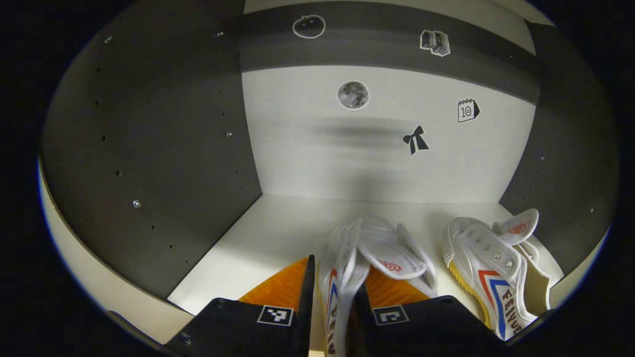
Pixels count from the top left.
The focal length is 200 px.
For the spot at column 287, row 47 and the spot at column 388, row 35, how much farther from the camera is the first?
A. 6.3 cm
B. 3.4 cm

B.

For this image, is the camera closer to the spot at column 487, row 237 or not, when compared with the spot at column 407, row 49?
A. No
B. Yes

B.

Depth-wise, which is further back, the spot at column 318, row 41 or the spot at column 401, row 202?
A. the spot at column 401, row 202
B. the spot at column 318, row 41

A.

